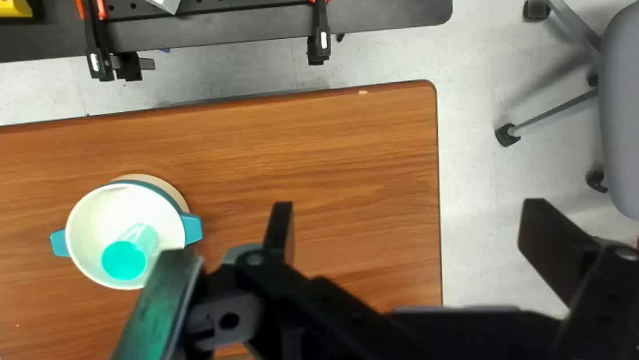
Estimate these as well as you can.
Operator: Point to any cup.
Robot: (126, 259)
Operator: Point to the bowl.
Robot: (92, 222)
